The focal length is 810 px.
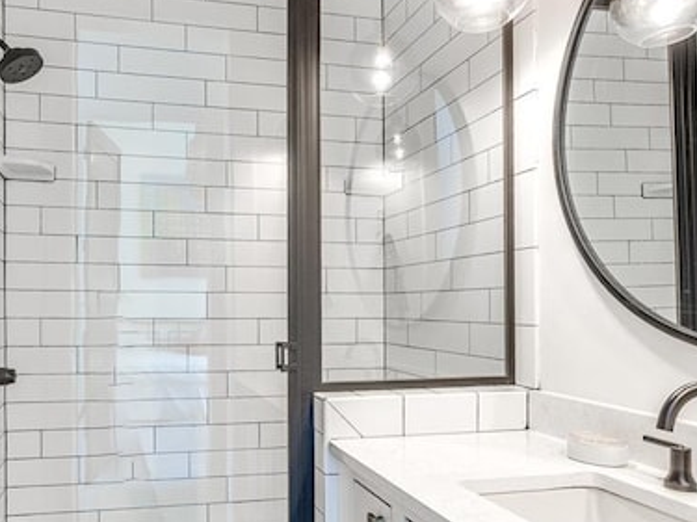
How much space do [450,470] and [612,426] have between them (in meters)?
0.36

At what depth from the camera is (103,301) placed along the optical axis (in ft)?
6.39

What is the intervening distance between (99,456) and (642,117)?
1447mm

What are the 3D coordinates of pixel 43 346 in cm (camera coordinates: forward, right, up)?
(191, -70, -20)

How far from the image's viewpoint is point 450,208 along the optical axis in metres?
2.06

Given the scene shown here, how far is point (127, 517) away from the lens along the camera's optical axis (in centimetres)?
199

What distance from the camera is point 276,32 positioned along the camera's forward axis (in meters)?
1.96

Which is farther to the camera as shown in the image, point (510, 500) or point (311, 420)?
point (311, 420)

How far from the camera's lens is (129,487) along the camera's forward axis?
1985 millimetres

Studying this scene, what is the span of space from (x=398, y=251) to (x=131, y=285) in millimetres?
649

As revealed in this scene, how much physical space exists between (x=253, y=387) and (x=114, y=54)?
86 cm

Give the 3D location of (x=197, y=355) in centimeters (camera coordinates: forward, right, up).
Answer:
(199, -36, -23)

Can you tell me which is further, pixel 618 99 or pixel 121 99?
pixel 121 99

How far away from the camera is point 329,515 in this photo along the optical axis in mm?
1790

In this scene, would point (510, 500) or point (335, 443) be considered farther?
point (335, 443)

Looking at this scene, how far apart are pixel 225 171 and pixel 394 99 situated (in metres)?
0.47

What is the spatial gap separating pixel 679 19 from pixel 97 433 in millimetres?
1554

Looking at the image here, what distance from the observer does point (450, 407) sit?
6.06 feet

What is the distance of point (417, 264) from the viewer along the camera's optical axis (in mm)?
2047

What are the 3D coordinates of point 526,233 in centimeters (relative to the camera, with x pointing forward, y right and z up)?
(193, 43, 7)

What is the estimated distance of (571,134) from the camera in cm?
174
